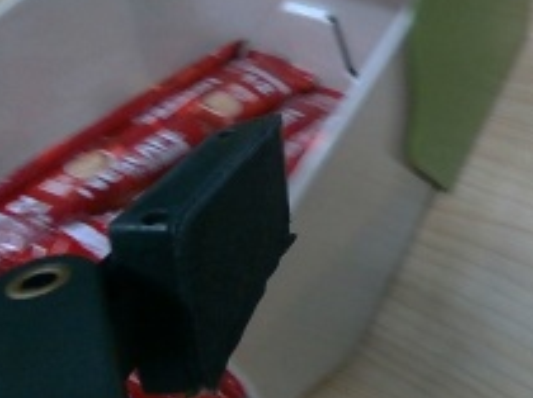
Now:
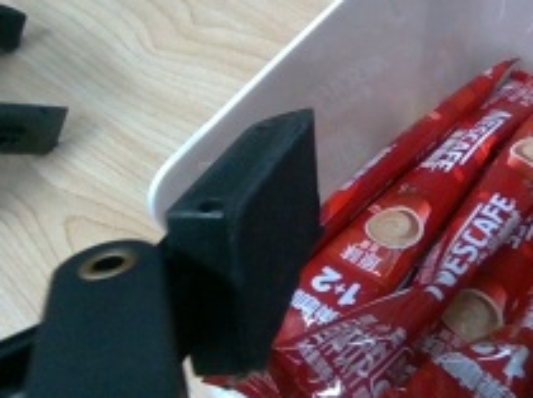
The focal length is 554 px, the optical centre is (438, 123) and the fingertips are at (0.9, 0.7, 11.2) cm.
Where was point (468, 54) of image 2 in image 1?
[194, 39]
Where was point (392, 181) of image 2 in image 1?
[102, 134]
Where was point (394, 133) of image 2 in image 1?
[118, 102]
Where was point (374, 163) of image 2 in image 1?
[91, 123]
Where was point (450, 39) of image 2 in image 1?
[171, 27]
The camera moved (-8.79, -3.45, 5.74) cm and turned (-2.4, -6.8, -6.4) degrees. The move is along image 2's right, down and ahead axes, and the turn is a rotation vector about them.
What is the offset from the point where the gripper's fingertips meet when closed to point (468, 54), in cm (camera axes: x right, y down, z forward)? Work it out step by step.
Same point in image 1: (194, 39)
Lens distortion: small
Without the rotation = (194, 39) rotated by (2.4, 6.8, 6.4) degrees = (279, -3)
Shift in x = 279 - 468 = -189 px
Pixels from centre = 279 - 438 = -159 px
Depth = (focal length · move right - pixels from centre · move ahead) / shift = (554 · (-8.79) - (-159) · 5.74) / (-189) = (-4869.66 - (-912.66)) / (-189) = -3957 / (-189) = 20.9 cm
Right of the camera = (x - centre x) · depth / focal length = (468 - 438) · 20.9 / 554 = 1.1 cm
Down from the camera = (y - centre y) · depth / focal length = (54 - 123) · 20.9 / 554 = -2.6 cm
Offset = (right, down, depth) - fingertips = (1.1, -2.6, 20.9) - (0.9, 0.7, 11.2) = (0.2, -3.3, 9.7) cm
Would the fingertips close on that exact spot? no
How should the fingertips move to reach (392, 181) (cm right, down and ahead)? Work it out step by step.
Same point in image 1: (102, 134)
Lens distortion: small
Without the rotation = (102, 134) rotated by (2.4, 6.8, 6.4) degrees = (188, 79)
Shift in x = 188 - 392 = -204 px
Pixels from centre = 188 - 438 = -250 px
Depth = (focal length · move right - pixels from centre · move ahead) / shift = (554 · (-8.79) - (-250) · 5.74) / (-204) = (-4869.66 - (-1435)) / (-204) = -3434.66 / (-204) = 16.8 cm
Right of the camera = (x - centre x) · depth / focal length = (392 - 438) · 16.8 / 554 = -1.4 cm
Down from the camera = (y - centre y) · depth / focal length = (181 - 123) · 16.8 / 554 = 1.8 cm
Offset = (right, down, depth) - fingertips = (-1.4, 1.8, 16.8) - (0.9, 0.7, 11.2) = (-2.3, 1.1, 5.6) cm
Would the fingertips close on that exact spot? no
